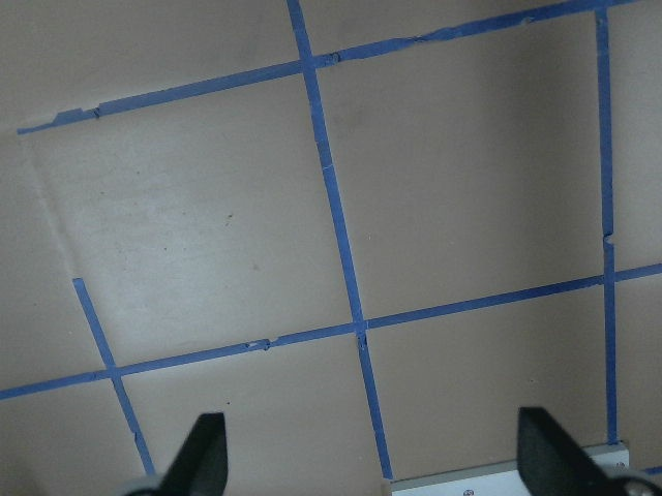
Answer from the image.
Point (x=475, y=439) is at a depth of 50.5 cm.
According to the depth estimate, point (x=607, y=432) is 50.5 cm from the camera.
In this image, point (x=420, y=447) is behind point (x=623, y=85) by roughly 10.9 cm.
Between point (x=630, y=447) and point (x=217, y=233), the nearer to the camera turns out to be point (x=217, y=233).
